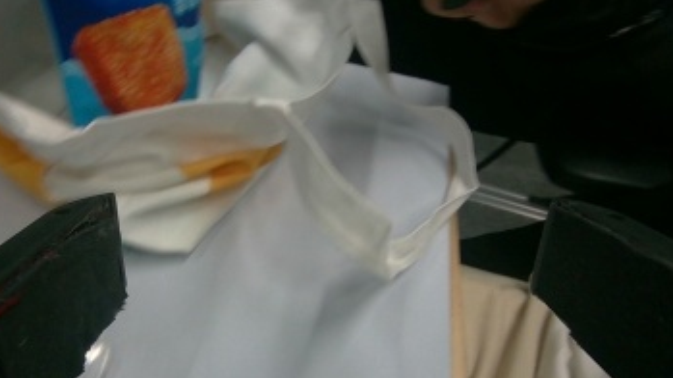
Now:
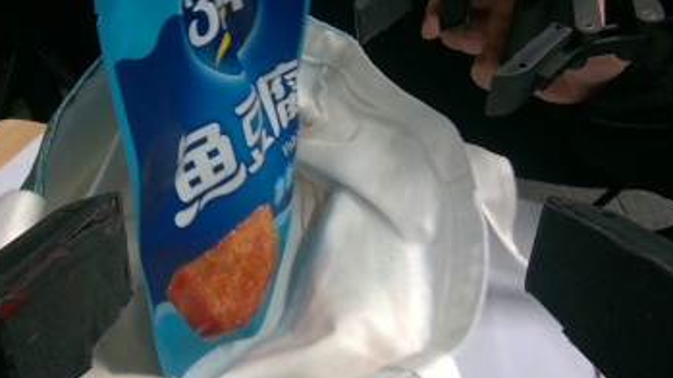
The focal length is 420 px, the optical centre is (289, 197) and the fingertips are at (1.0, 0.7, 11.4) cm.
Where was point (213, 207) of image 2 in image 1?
out of view
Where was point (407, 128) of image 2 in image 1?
out of view
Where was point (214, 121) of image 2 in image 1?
out of view
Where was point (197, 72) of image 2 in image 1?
out of view
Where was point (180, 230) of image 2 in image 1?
out of view
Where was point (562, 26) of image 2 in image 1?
out of view
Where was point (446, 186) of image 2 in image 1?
[337, 37]
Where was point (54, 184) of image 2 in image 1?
out of view
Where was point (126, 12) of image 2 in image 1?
out of view
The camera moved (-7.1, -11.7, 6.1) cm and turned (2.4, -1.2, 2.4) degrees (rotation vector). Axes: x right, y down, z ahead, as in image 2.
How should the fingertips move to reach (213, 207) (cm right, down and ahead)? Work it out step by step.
Same point in image 1: out of view, so can't triangulate
Estimated depth ≈ 19.3 cm
Right of the camera = (x - centre x) * depth / focal length = (213 - 289) * 19.3 / 420 = -3.5 cm
Down from the camera = (y - centre y) * depth / focal length = (207 - 197) * 19.3 / 420 = 0.5 cm
From the fingertips = (right, down, depth) - fingertips = (-3.5, 0.5, 19.3) - (1.0, 0.7, 11.4) = (-4.5, -0.2, 7.9) cm
Between the fingers? no
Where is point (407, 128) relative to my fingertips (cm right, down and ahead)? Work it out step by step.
Same point in image 1: out of view, so can't triangulate
Estimated depth ≈ 32.5 cm
Right of the camera = (x - centre x) * depth / focal length = (407 - 289) * 32.5 / 420 = 9.1 cm
Down from the camera = (y - centre y) * depth / focal length = (128 - 197) * 32.5 / 420 = -5.3 cm
From the fingertips = (right, down, depth) - fingertips = (9.1, -5.3, 32.5) - (1.0, 0.7, 11.4) = (8.1, -6.0, 21.1) cm
Between the fingers? no
